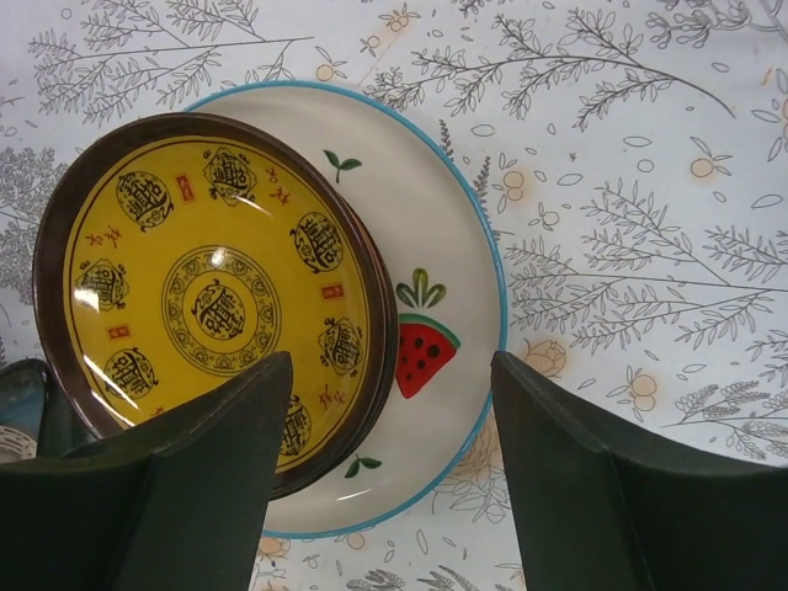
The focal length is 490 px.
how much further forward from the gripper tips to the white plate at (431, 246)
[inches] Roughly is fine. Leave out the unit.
3

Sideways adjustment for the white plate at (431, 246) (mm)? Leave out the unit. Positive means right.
17

